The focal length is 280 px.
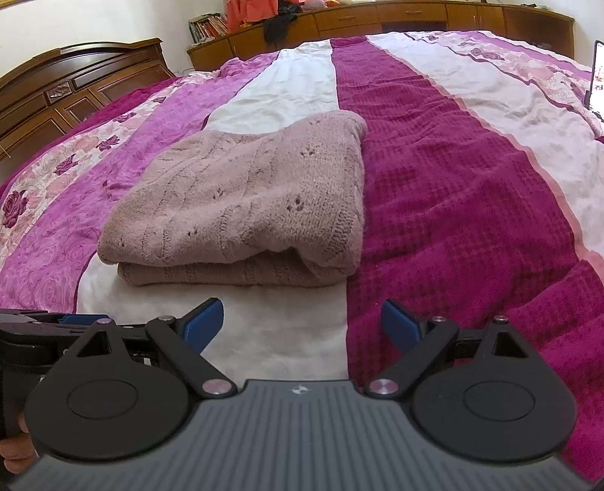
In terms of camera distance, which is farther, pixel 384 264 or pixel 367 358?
pixel 384 264

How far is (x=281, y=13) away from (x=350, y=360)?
100.88 inches

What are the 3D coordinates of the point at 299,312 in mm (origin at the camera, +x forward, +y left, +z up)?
(177, 1, -49)

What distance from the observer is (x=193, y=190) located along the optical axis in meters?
0.230

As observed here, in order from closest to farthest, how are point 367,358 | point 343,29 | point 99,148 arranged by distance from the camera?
point 367,358
point 99,148
point 343,29

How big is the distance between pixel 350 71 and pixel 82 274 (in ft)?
2.172

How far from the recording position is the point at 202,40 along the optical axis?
2049 mm

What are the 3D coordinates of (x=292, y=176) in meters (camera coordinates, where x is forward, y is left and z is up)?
(0.173, 0.006, 0.036)

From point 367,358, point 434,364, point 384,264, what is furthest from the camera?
point 384,264

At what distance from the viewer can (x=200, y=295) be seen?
0.656ft

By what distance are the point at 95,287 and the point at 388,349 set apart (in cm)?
27.7

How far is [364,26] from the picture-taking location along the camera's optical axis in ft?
5.960

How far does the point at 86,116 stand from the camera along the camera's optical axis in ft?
3.127

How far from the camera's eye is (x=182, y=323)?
0.092m

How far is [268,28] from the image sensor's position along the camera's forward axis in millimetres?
1875

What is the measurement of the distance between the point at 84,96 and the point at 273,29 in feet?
5.275

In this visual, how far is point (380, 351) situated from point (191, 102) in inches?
37.42

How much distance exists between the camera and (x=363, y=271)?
0.586ft

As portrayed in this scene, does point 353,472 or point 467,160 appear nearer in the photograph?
point 353,472

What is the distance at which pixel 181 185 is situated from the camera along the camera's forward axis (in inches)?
9.24

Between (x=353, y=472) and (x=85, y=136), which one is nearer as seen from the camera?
(x=353, y=472)

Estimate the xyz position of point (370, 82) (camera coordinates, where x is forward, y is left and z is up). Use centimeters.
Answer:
(49.3, -13.8, 30.6)

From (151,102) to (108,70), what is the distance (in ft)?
2.070
